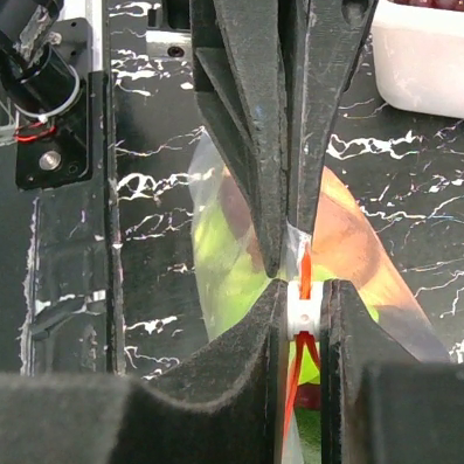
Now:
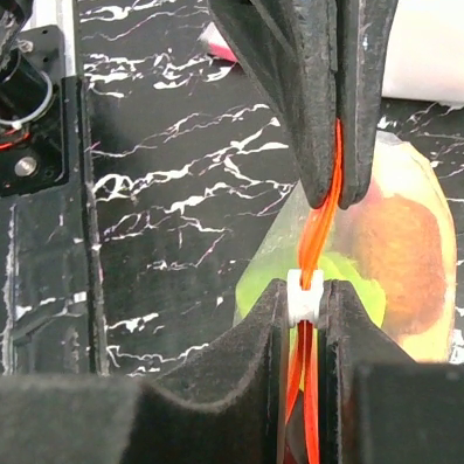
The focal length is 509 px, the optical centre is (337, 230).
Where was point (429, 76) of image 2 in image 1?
[460, 95]
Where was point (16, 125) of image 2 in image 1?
[42, 118]
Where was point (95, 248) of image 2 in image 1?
[115, 246]
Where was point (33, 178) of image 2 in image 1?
[57, 172]
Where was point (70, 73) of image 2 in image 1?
[97, 67]
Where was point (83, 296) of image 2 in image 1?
[102, 294]
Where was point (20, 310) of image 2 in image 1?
[39, 305]
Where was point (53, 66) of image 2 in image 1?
[80, 59]
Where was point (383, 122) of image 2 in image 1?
[409, 138]
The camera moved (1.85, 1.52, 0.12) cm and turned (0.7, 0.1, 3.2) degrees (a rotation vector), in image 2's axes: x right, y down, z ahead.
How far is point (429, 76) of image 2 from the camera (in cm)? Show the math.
Same point in image 1: (460, 95)
Lens distortion: small
With the camera's turn undone = (460, 95) rotated by (-0.7, -0.1, -3.2) degrees = (451, 95)
Parallax in x = 451 - 429 = 22 px
Pixels from centre = 451 - 337 = 114 px
Depth = (focal length * move right - pixels from centre * move ahead) / parallax = (509 * 1.85 - 114 * 0.12) / 22 = (941.65 - 13.68) / 22 = 927.97 / 22 = 42.2 cm
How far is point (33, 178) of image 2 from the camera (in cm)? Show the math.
Same point in image 1: (57, 172)
Lens distortion: small
With the camera's turn undone = (57, 172) rotated by (-0.7, -0.1, -3.2) degrees = (54, 194)
Parallax in x = 54 - 33 = 21 px
Pixels from centre = 54 - 337 = -283 px
Depth = (focal length * move right - pixels from centre * move ahead) / parallax = (509 * 1.85 - (-283) * 0.12) / 21 = (941.65 - (-33.96)) / 21 = 975.61 / 21 = 46.5 cm
